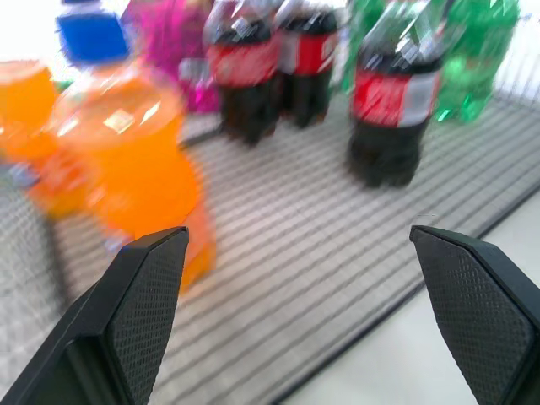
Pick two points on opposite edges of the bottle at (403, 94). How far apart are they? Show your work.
Actual size ≈ 5.6 cm
Opposite edges: (355, 86), (433, 99)
Size in pixels = √((433 − 355)² + (99 − 86)²) = 79 px
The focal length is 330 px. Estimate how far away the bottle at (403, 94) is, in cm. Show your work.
Distance = focal length × actual size ÷ size in pixels = 330 × 5.6 ÷ 79 = 23.4 cm
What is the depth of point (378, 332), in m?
0.193
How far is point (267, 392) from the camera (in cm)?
17.3
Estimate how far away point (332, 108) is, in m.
0.394
